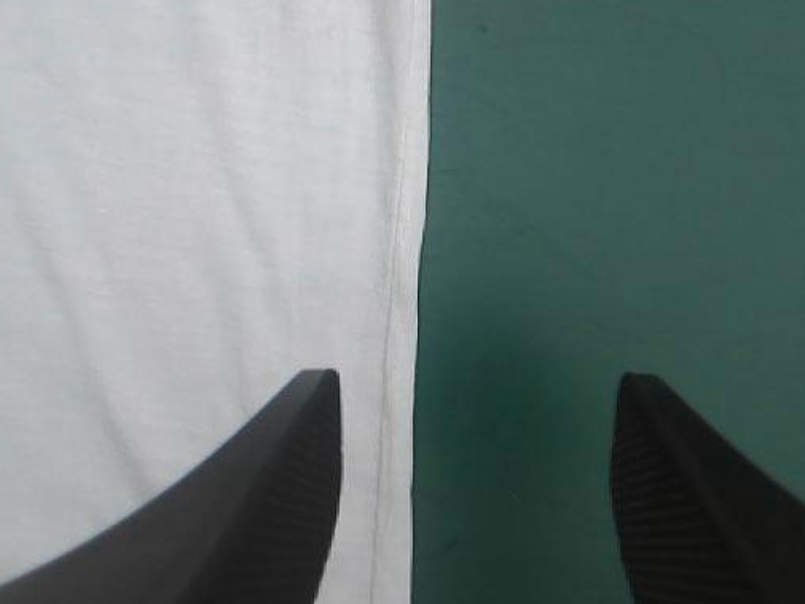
Work out how far the gripper fingertips are from the white cloth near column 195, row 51. In inches, please. 8.5 inches.
